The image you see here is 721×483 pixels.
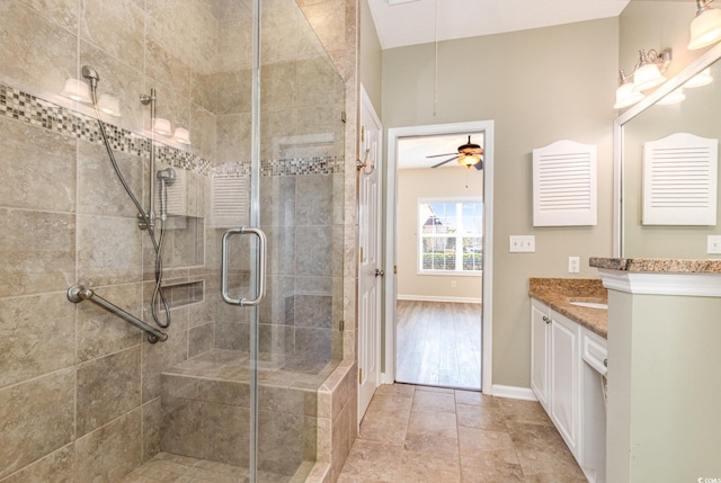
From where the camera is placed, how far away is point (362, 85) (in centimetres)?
208

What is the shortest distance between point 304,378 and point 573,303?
72.3 inches

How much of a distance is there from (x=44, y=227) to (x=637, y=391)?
2.00m

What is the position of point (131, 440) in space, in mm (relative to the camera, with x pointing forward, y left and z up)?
(1386, 1036, -901)

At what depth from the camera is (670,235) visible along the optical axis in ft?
5.83

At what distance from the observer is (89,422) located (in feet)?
4.12

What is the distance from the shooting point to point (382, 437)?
1920 millimetres

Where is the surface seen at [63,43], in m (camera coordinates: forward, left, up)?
(1.17, 1.13, 0.75)

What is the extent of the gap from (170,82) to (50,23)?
0.51 meters

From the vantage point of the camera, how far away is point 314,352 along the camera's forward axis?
6.01 feet

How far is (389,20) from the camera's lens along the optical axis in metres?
2.41

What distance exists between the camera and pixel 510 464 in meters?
1.69

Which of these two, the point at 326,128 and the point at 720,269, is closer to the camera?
the point at 720,269

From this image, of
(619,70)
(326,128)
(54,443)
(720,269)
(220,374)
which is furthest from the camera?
(619,70)

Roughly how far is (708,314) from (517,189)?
5.84 feet

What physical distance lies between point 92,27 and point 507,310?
2968mm

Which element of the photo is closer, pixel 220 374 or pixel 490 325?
pixel 220 374

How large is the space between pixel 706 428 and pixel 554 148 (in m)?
2.03

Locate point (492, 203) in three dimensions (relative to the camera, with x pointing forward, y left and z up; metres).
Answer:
(2.51, -1.08, 0.31)

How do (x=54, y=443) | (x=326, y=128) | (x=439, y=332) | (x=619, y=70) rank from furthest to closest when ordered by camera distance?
(x=439, y=332)
(x=619, y=70)
(x=326, y=128)
(x=54, y=443)

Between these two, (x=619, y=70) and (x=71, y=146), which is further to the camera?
(x=619, y=70)

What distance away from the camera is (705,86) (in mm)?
1532

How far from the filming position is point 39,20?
1.09 m
